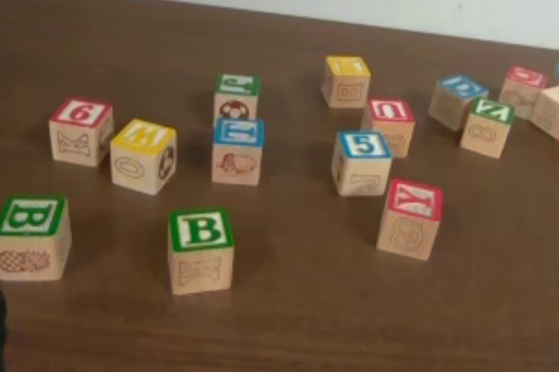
If an outpainting tool extended the scene outward past the block seen at [30, 234], away from the blue-lettered cube seen at [238, 135], which border would grow, right or left? left
Want the block seen at [30, 234] farther from the image centre? Push it from which side, left or right? right
